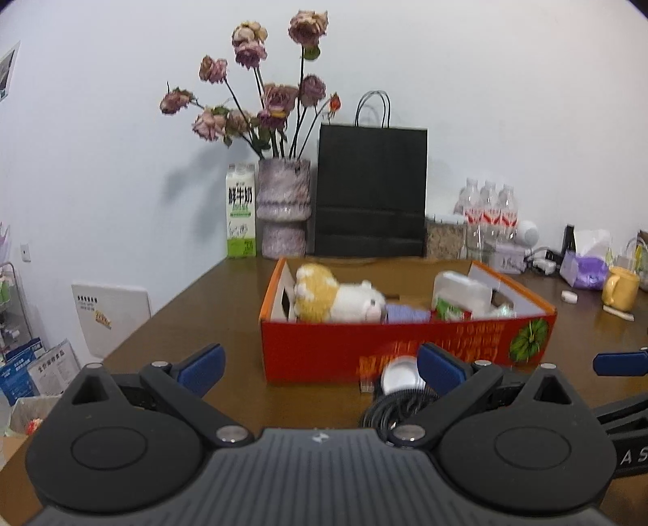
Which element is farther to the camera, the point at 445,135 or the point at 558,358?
the point at 445,135

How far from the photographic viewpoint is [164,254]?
87.1 centimetres

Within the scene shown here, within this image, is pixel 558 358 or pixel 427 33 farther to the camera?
pixel 427 33

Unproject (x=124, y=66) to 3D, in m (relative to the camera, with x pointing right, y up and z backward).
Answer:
(-0.674, 0.696, -0.687)

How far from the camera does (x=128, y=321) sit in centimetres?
94.6

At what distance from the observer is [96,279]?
36.15 inches

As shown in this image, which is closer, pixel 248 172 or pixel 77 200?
pixel 248 172

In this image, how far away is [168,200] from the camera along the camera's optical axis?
0.821 meters

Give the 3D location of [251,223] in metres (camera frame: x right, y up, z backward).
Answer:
(-0.175, 0.117, -0.732)

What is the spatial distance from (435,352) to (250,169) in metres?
0.693

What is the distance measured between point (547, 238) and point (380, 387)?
868 millimetres

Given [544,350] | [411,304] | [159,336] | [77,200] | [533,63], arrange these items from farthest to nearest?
[77,200]
[533,63]
[411,304]
[159,336]
[544,350]

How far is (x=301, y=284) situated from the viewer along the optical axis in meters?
0.397

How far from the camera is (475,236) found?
690mm

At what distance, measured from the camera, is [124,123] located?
0.752 m

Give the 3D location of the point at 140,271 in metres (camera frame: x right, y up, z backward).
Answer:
(-0.614, -0.002, -0.895)

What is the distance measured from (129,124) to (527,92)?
126.5 cm

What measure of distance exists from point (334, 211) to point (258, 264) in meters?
0.216

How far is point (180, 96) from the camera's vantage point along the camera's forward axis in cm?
55.2

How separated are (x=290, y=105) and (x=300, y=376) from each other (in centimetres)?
53.1

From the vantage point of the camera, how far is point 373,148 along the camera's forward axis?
2.134ft

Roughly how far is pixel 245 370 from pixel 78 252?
1058 millimetres

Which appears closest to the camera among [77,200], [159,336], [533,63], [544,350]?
[544,350]
